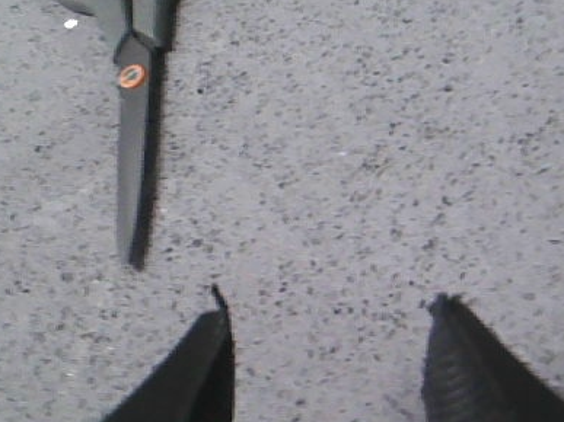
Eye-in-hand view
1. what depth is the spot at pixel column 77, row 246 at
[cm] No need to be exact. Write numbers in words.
twenty-seven centimetres
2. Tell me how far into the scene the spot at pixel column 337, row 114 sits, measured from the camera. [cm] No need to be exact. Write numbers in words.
twenty-five centimetres
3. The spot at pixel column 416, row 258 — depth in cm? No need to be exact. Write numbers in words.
twenty-one centimetres
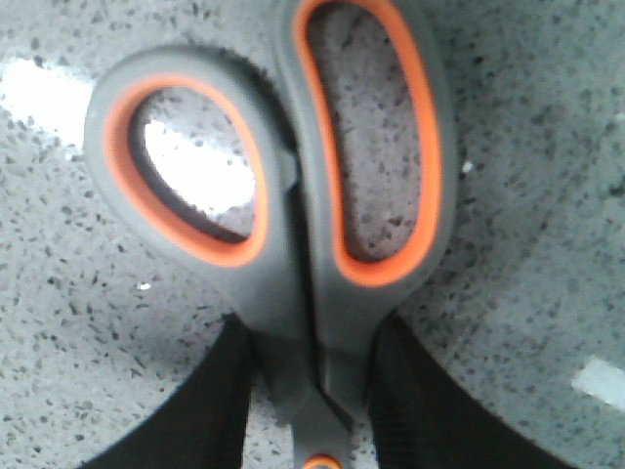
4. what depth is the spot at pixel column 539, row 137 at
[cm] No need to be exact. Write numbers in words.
eleven centimetres
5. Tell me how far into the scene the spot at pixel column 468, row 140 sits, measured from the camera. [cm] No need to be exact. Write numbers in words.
eleven centimetres
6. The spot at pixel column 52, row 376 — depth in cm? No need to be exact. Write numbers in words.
twelve centimetres
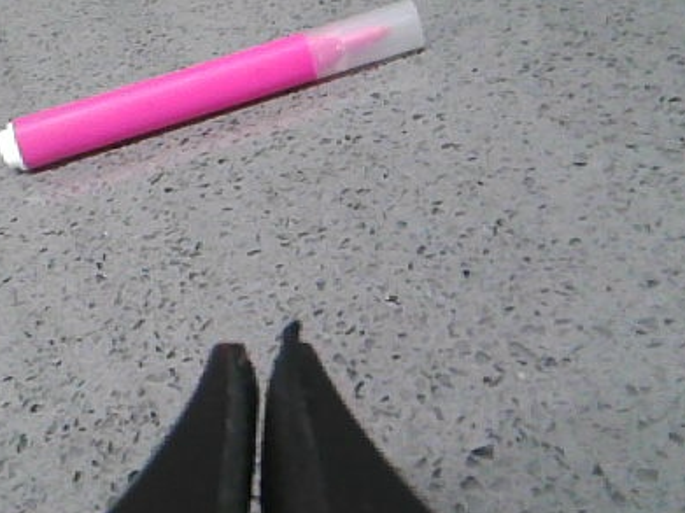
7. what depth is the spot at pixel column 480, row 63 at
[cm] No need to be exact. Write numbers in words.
twenty-five centimetres
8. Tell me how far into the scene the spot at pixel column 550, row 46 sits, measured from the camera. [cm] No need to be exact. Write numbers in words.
twenty-five centimetres
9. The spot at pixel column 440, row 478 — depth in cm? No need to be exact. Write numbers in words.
sixteen centimetres
